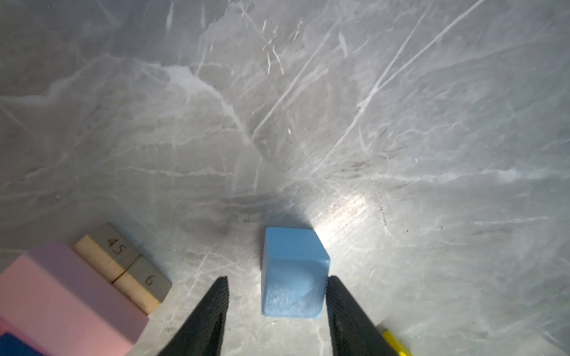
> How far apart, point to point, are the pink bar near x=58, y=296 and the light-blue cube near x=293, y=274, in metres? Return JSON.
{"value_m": 0.101}
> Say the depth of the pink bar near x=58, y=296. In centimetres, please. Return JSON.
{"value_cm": 8.6}
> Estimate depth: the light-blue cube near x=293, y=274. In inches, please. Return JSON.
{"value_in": 3.6}
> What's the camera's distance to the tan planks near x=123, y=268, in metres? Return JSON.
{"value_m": 0.102}
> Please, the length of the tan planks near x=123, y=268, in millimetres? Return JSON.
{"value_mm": 25}
